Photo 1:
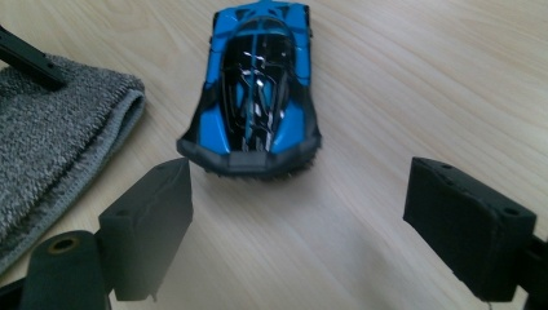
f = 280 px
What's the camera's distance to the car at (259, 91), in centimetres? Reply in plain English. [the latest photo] Approximately 14.8 cm.
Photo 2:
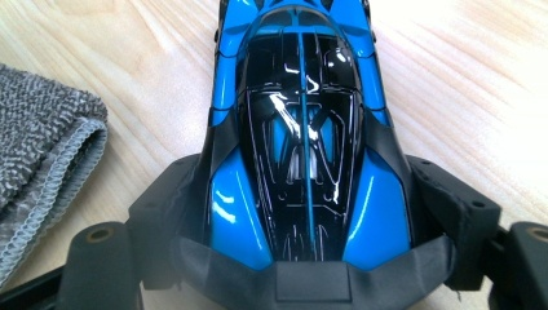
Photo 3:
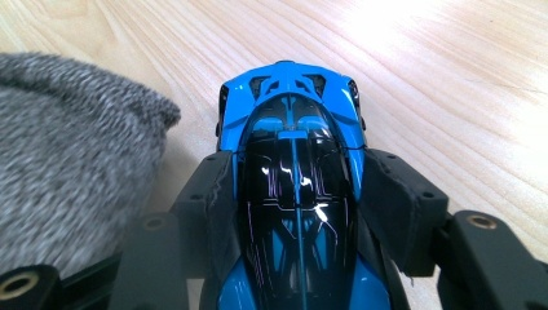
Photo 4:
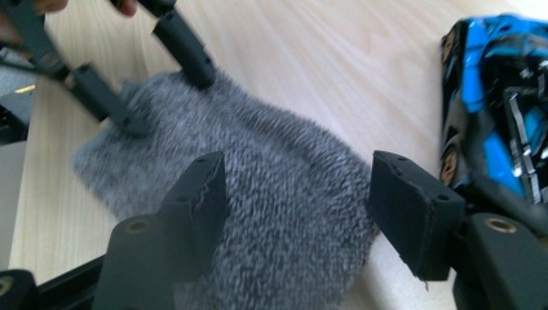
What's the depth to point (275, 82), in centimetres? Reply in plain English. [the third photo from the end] 8.1 cm or so.
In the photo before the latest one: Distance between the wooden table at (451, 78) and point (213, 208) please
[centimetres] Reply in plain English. Roughly 16.2 cm.
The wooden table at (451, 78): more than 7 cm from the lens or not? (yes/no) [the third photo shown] Yes.
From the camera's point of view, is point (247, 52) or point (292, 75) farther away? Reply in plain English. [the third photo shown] Point (247, 52), by depth.
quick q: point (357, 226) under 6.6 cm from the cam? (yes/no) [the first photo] No.
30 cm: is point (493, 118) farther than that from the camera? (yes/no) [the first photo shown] No.
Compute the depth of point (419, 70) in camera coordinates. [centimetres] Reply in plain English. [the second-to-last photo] Estimated at 16.8 cm.
